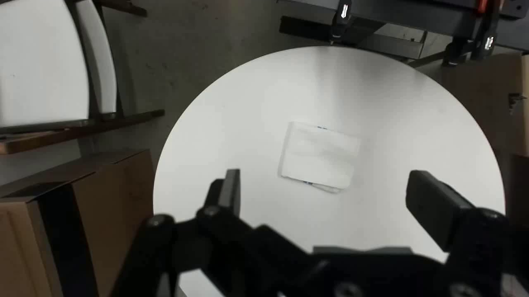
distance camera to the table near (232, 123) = 30.3 in
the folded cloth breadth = 7.0 in
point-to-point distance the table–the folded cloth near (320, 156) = 9.3 in
